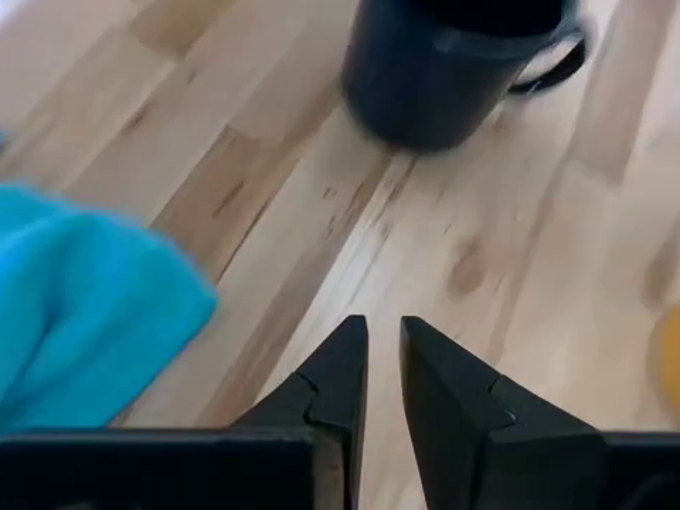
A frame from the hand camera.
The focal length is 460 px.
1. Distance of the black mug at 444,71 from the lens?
20.5 centimetres.
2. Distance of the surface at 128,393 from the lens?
19.7 centimetres.
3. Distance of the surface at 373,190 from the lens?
25.4 centimetres.
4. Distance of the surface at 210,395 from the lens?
20.6 centimetres.
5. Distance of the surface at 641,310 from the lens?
25.5 centimetres.
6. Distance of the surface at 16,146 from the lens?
23.1 centimetres.
